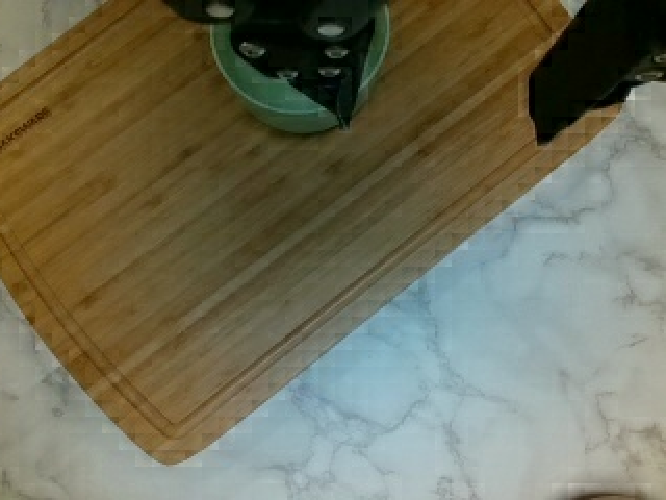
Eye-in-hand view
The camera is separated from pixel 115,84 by 17.5 inches.
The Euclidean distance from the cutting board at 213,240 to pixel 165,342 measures 2.9 inches.
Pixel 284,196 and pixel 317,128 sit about 2.1 inches from each other.
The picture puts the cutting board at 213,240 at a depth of 16.9 inches.
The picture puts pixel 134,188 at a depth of 17.1 inches.
